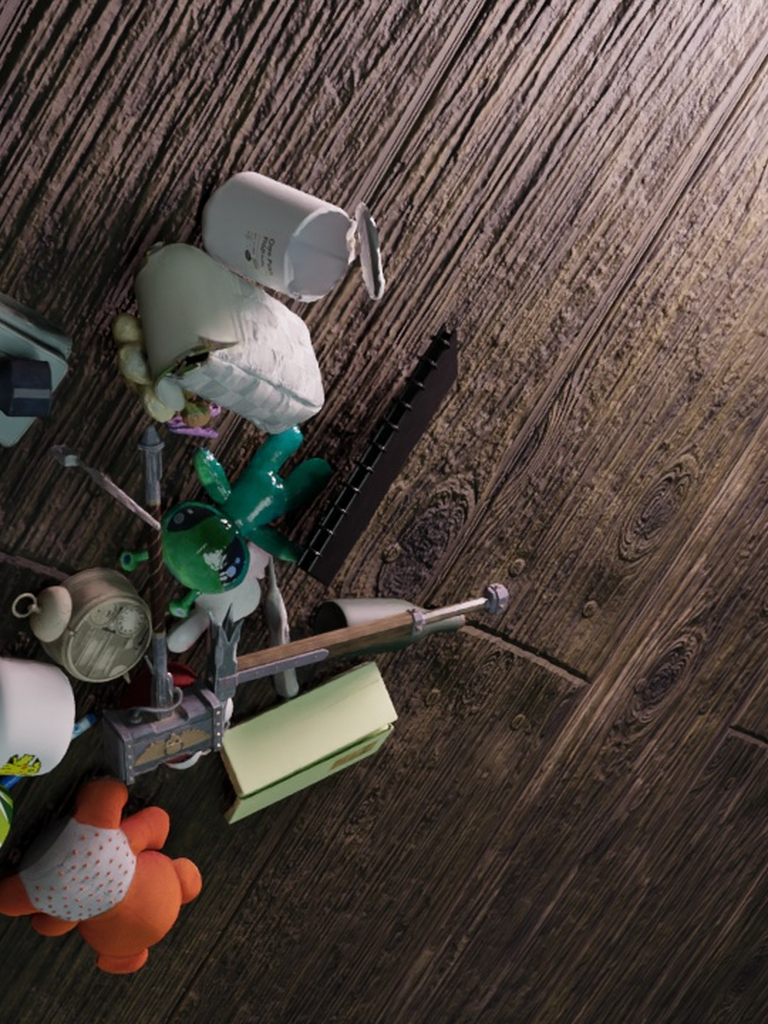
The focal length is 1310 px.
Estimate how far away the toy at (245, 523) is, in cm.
111.4
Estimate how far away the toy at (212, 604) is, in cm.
116.4
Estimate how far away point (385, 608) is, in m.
1.26
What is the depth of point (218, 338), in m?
0.95
